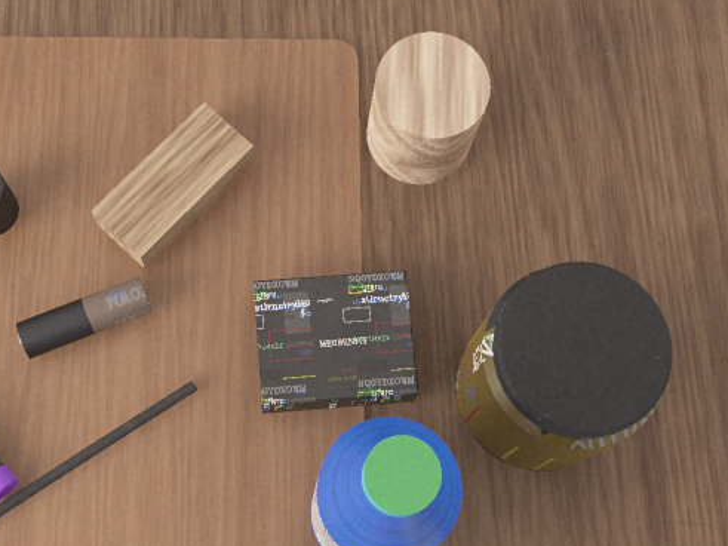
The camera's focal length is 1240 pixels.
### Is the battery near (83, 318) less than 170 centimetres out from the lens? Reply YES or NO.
YES

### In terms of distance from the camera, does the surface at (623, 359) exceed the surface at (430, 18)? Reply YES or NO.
NO

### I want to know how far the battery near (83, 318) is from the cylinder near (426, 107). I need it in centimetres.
21.5 centimetres

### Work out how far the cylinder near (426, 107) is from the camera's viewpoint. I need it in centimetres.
65.2 centimetres

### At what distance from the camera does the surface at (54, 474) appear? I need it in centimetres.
65.5 centimetres

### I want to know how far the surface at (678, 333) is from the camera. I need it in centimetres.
70.5 centimetres

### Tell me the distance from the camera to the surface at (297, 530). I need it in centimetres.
66.1 centimetres

